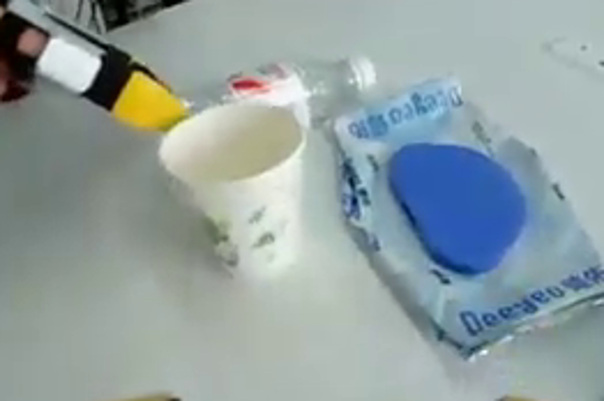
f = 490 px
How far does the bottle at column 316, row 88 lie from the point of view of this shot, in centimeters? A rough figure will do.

about 35 cm

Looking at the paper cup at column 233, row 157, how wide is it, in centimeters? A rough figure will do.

about 6 cm

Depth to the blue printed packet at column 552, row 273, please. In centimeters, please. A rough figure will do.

about 24 cm

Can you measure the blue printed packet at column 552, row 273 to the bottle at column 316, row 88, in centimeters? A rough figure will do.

about 20 cm

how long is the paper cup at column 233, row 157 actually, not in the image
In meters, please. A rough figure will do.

about 0.09 m

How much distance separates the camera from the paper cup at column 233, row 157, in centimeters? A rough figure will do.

about 27 cm

